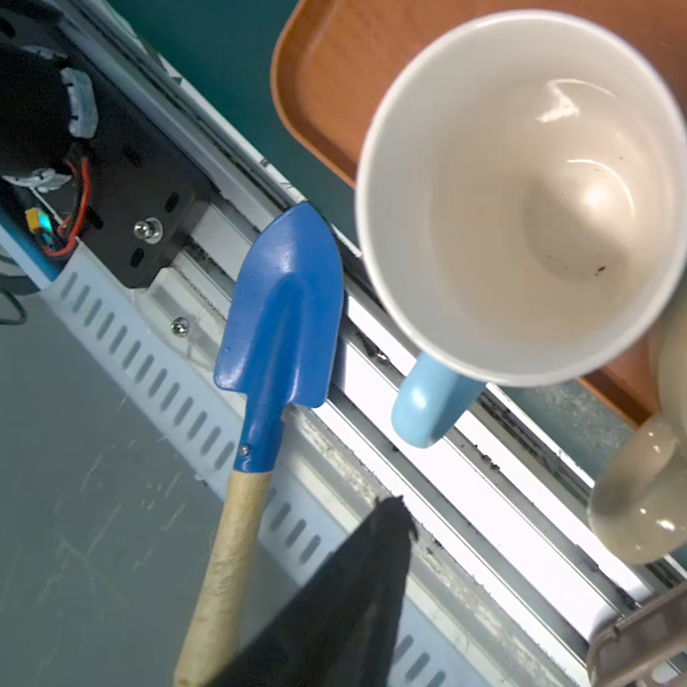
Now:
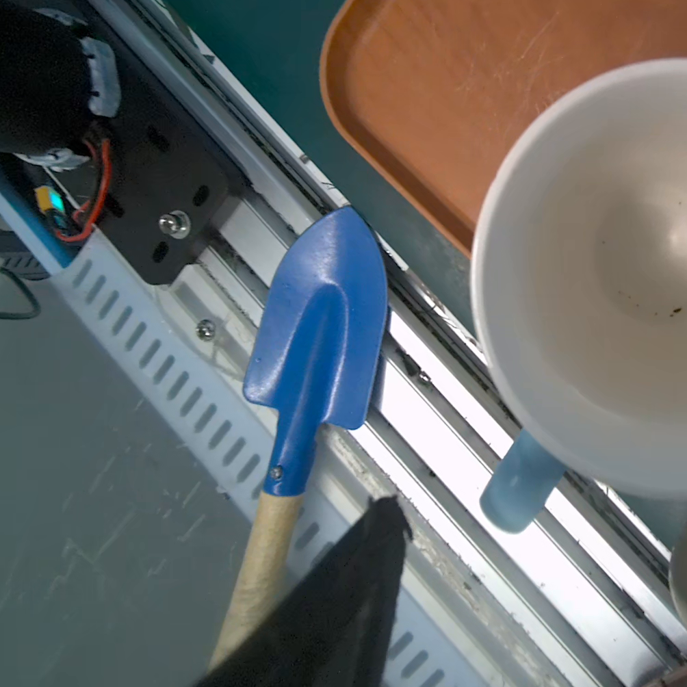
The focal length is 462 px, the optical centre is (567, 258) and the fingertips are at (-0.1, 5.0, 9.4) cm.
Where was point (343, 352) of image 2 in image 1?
[305, 336]
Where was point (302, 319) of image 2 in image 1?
[266, 308]
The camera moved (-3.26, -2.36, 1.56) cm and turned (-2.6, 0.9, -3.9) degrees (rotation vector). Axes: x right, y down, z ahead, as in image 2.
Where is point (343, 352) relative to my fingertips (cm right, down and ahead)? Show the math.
In image 1: (305, 336)
Lens distortion: small
Without the rotation = (305, 336) rotated by (2.6, -0.9, 3.9) degrees = (293, 297)
Shift in y = 297 − 352 = -55 px
Pixels from centre = 297 − 258 = 39 px
Depth = (focal length × move down − pixels from centre × move ahead) ÷ shift = (462 × (-2.36) − 39 × 1.56) ÷ (-55) = (-1090.32 − 60.84) ÷ (-55) = -1151.16 ÷ (-55) = 20.9 cm
Right of the camera ≈ -10.2 cm
Down from the camera ≈ 4.0 cm
Offset = (right, down, depth) − fingertips = (-10.2, 4.0, 20.9) − (-0.1, 5.0, 9.4) = (-10.1, -1.0, 11.5) cm
Between the fingers? no
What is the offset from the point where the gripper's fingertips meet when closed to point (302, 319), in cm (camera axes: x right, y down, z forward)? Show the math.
In image 1: (266, 308)
Lens distortion: small
Without the rotation = (266, 308) rotated by (2.6, -0.9, 3.9) degrees = (254, 266)
Shift in y = 266 − 319 = -53 px
Pixels from centre = 266 − 258 = 8 px
Depth = (focal length × move down − pixels from centre × move ahead) ÷ shift = (462 × (-2.36) − 8 × 1.56) ÷ (-53) = (-1090.32 − 12.48) ÷ (-53) = -1102.8 ÷ (-53) = 20.8 cm
Right of the camera ≈ -12.0 cm
Down from the camera ≈ 2.6 cm
Offset = (right, down, depth) − fingertips = (-12.0, 2.6, 20.8) − (-0.1, 5.0, 9.4) = (-11.9, -2.4, 11.4) cm
Between the fingers? no
